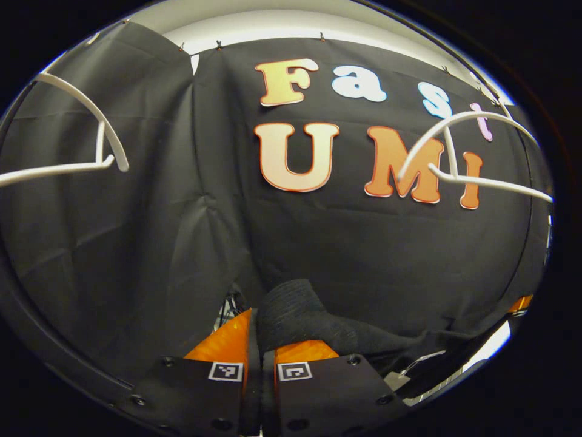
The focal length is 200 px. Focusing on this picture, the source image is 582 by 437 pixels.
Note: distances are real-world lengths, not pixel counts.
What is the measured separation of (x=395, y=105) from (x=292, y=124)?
20.13 inches

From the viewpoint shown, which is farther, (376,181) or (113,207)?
(376,181)

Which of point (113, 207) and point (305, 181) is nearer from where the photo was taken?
point (113, 207)

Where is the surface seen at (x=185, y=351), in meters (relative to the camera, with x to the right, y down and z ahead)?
(-0.487, 0.754, 0.634)

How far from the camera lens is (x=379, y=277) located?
850 mm

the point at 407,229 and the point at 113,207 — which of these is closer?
the point at 113,207

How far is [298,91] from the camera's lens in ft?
2.277

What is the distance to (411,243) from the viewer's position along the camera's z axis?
0.787 metres

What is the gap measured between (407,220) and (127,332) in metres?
1.261

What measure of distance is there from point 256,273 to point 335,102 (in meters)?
1.024

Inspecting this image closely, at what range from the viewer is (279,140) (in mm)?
772

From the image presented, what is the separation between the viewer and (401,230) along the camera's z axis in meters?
0.782

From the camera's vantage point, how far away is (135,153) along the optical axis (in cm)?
47.0

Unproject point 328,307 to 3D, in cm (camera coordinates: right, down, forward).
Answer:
(22.0, 54.1, 94.3)

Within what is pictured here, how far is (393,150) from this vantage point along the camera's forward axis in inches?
27.63

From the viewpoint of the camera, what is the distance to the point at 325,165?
76.7cm

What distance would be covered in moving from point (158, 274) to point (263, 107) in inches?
36.54

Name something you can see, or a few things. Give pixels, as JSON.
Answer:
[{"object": "dark knitted garment", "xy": [298, 312]}]
